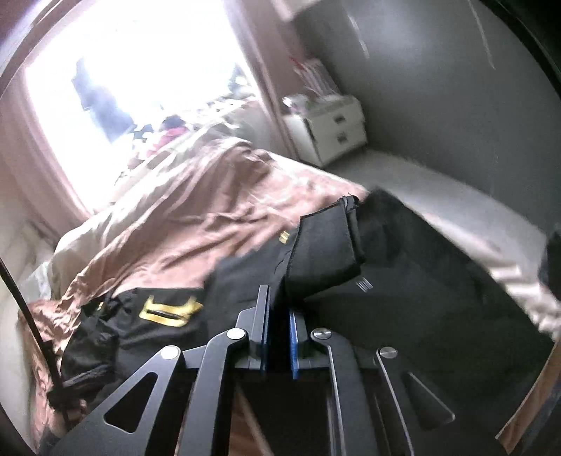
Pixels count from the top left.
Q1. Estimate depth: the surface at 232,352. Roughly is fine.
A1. approximately 72 millimeters

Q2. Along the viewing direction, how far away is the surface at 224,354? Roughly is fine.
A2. approximately 66 millimeters

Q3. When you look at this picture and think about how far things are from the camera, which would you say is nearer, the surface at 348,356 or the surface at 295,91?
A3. the surface at 348,356

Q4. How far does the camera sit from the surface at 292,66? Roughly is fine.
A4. approximately 1191 millimeters

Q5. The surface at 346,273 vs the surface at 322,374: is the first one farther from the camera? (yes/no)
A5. yes

